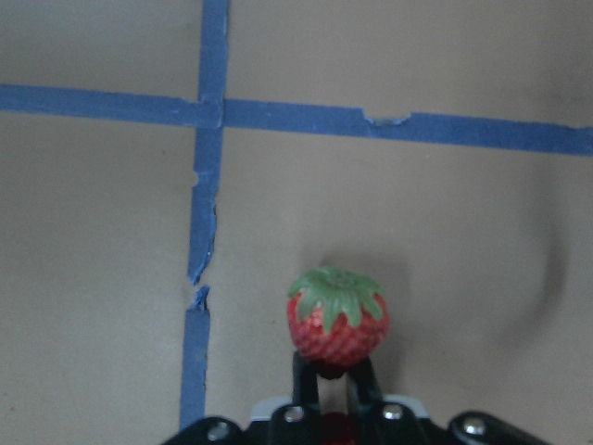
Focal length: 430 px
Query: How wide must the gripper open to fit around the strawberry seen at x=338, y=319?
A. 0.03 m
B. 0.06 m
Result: A
